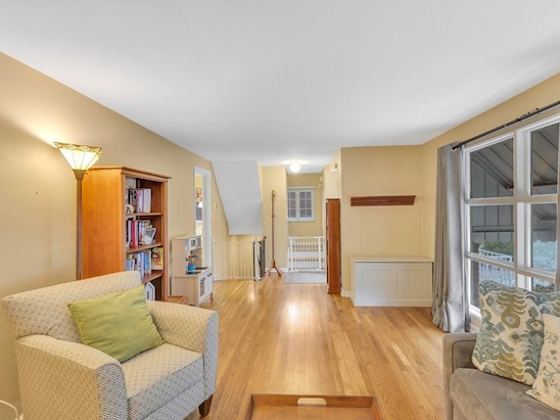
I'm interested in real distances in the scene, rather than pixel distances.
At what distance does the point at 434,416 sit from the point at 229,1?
280cm

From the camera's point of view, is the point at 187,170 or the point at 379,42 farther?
the point at 187,170

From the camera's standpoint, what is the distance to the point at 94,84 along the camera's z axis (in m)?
2.19

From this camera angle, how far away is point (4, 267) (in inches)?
69.2

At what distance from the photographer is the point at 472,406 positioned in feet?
4.38

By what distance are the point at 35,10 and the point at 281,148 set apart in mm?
3365

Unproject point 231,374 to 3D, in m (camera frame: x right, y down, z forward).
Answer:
(-0.42, 1.43, 2.35)

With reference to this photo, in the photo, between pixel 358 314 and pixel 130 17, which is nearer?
pixel 130 17

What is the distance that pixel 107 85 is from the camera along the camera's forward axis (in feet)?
7.22

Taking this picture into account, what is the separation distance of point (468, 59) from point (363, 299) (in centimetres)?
321

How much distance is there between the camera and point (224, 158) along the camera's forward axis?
5367 mm

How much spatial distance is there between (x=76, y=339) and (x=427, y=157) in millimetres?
4587

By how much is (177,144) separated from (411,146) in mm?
3703

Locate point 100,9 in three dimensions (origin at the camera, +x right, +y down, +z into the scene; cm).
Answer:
(-90, -101, 139)

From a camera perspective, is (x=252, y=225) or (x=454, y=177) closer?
(x=454, y=177)

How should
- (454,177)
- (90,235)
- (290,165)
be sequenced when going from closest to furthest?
(90,235) < (454,177) < (290,165)

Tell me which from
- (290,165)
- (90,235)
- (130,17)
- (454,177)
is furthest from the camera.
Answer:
(290,165)

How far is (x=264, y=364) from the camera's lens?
98.4 inches

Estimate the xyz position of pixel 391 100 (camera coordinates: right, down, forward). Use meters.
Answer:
(1.06, -1.03, 2.54)

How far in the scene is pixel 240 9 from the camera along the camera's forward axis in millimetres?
1388

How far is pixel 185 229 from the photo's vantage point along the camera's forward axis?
4.31m

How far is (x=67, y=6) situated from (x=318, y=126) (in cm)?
246

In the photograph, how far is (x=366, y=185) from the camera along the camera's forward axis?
444 cm
